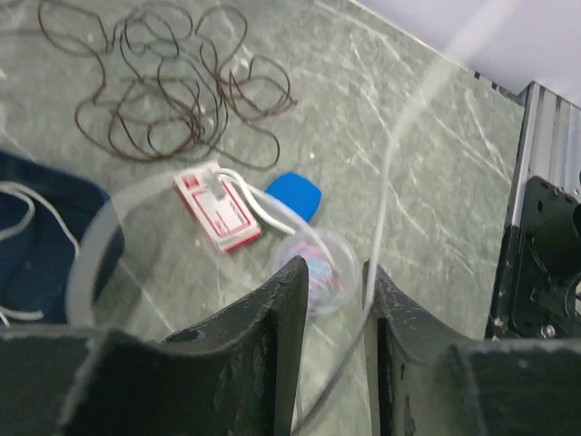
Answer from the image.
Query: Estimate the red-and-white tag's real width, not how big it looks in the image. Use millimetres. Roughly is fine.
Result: 38
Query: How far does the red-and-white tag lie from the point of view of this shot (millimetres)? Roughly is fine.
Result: 298
